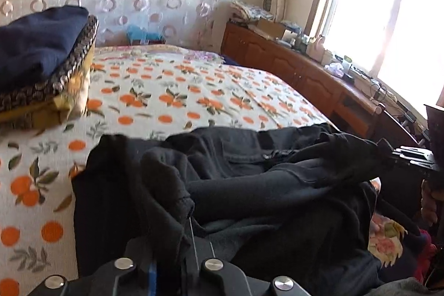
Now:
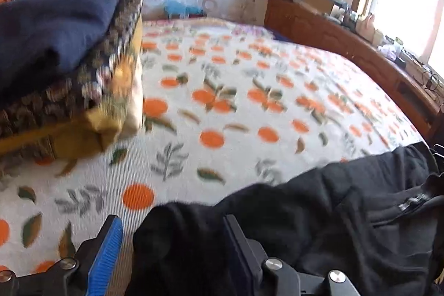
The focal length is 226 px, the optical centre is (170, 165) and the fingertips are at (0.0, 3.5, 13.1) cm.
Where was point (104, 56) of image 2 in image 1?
[65, 70]
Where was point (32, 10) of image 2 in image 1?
[24, 38]
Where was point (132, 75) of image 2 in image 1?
[81, 83]
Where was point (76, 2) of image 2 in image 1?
[51, 35]
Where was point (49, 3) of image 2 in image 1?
[35, 34]
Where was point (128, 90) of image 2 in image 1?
[77, 91]
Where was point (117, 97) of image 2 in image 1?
[71, 93]
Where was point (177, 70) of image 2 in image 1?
[114, 83]
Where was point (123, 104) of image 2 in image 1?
[73, 97]
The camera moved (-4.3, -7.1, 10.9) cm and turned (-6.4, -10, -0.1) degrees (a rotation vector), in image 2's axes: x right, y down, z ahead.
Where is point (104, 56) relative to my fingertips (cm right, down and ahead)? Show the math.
In image 1: (65, 70)
Lens distortion: too large to triangulate
Depth by eye ~ 13.6 cm
Right of the camera ~ -4.5 cm
Down from the camera ~ -7.4 cm
From the fingertips = (right, down, depth) - fingertips = (-4.5, -7.4, 13.6) - (0.0, 3.5, 13.1) = (-4.5, -10.9, 0.5) cm
Would the fingertips close on that exact spot? no
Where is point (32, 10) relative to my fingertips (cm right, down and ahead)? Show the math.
In image 1: (24, 38)
Lens distortion: too large to triangulate
Depth by eye ~ 14.3 cm
Right of the camera ~ -12.9 cm
Down from the camera ~ -14.4 cm
From the fingertips = (right, down, depth) - fingertips = (-12.9, -14.4, 14.3) - (0.0, 3.5, 13.1) = (-12.9, -17.9, 1.2) cm
Would the fingertips close on that exact spot? no
